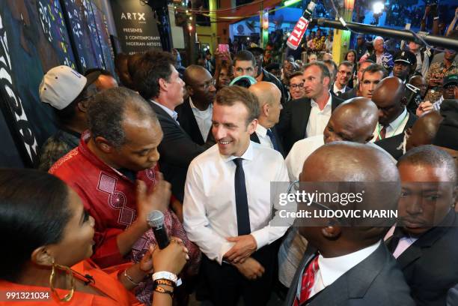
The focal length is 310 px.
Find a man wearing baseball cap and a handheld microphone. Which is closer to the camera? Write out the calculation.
Man wearing baseball cap: at (65, 109), depth: about 126.5 cm
Handheld microphone: at (159, 228), depth: about 87.4 cm
Comparison: 87.4 < 126.5
Answer: handheld microphone
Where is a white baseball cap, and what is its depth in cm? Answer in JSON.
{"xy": [63, 85], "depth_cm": 124.7}
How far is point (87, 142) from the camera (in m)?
1.046
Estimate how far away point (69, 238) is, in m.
0.690
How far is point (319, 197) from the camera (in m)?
0.759
